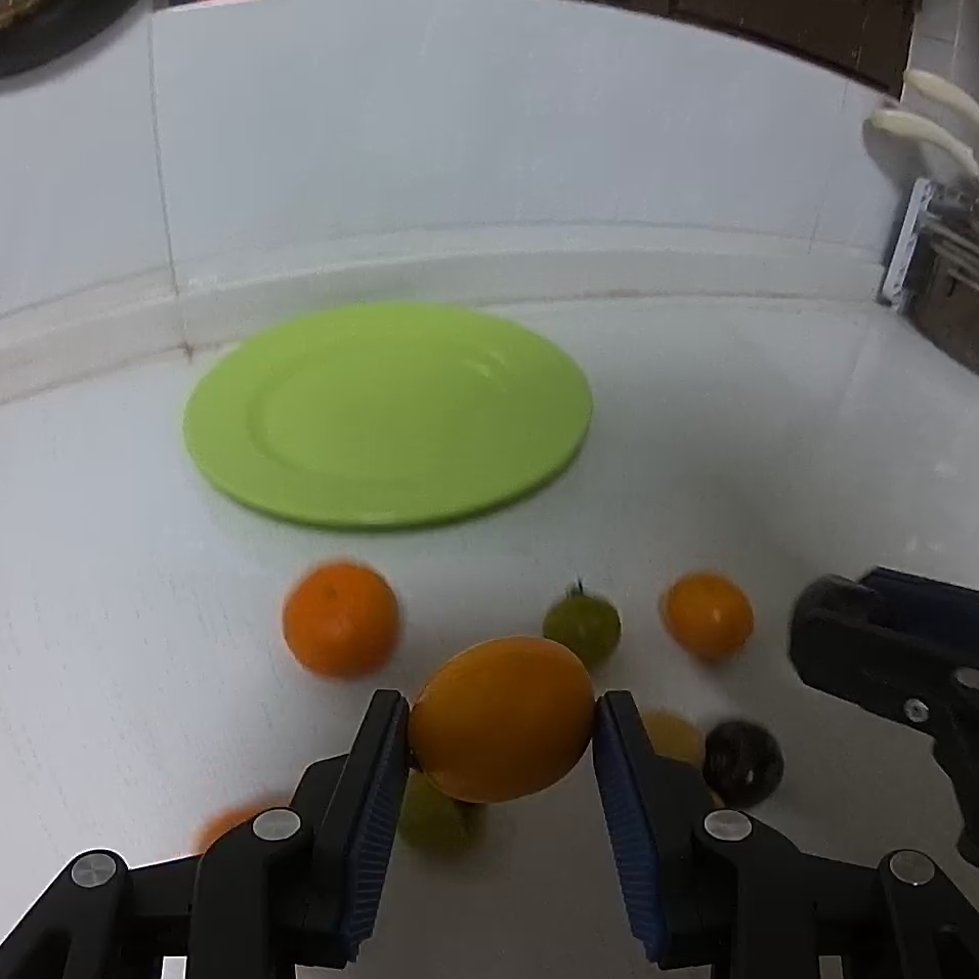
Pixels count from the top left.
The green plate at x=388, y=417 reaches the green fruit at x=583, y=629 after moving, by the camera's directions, 8.8 centimeters to the right, 9.8 centimeters down and 11.5 centimeters back.
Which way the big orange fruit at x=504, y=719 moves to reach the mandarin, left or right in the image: left.
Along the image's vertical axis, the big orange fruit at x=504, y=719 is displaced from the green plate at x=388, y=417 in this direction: down.
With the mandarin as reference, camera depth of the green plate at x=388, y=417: farther.
